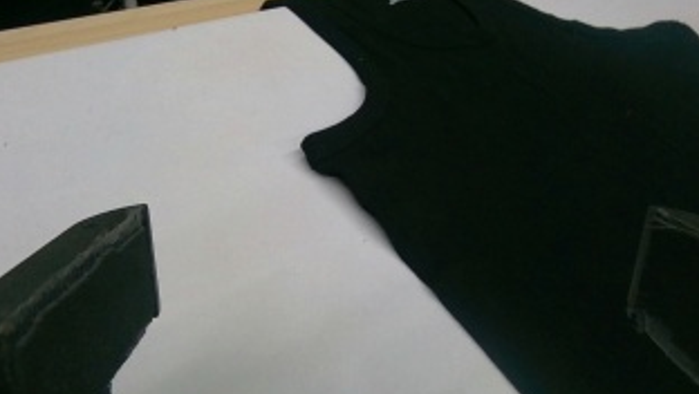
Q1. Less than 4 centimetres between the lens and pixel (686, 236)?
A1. No.

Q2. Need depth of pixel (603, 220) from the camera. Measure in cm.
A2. 25.8 centimetres.

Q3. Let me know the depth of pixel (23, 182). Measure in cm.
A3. 24.4 centimetres.

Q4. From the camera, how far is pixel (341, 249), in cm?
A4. 23.1 centimetres.

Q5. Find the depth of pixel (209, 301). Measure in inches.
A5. 8.1 inches.

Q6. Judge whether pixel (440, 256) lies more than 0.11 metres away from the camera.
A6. Yes.

